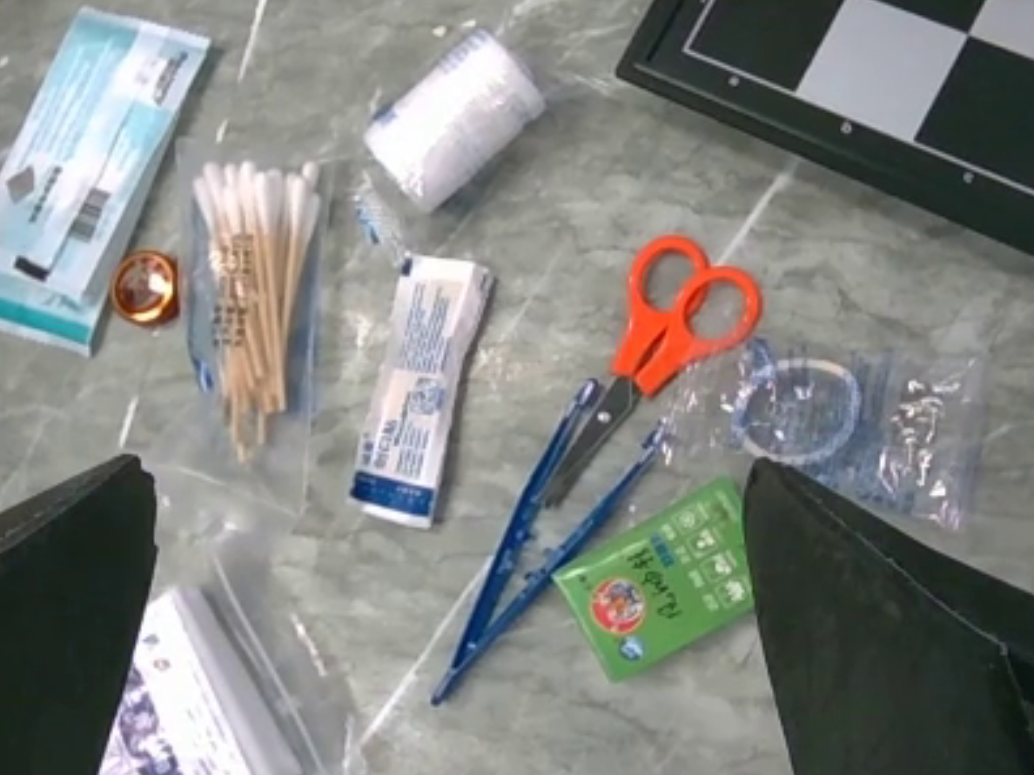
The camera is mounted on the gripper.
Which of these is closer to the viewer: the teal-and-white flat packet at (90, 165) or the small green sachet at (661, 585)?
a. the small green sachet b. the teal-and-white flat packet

a

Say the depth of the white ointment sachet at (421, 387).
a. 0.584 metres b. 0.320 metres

b

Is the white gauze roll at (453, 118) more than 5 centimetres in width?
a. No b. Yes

a

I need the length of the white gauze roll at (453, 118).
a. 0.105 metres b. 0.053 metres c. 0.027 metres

b

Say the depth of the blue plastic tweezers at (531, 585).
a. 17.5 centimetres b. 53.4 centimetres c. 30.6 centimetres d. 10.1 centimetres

c

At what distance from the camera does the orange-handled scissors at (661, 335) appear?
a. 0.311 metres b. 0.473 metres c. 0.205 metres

a

